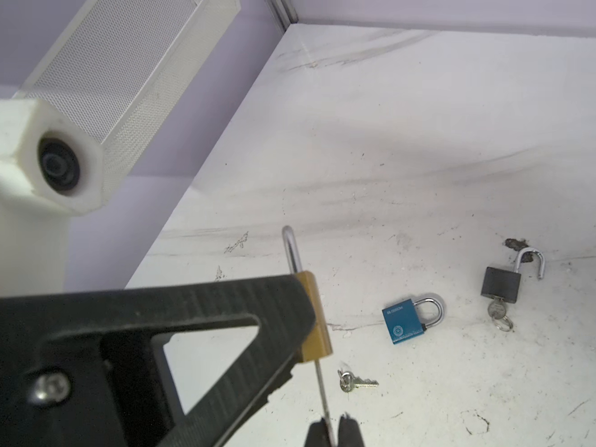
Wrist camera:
Right or left: which way would the blue padlock located at (406,326) need to move to be horizontally centred in the frame?
left
If the camera stays put, does the black padlock located at (499,281) need to go right or left to end up horizontally centred?
left
Does the black padlock located at (499,281) need to move down or up in the image so that it reaches the thin steel key?
down
Which way across the photo must the thin steel key be dragged so that it reaches the black padlock located at (499,281)? Answer right or left.
right
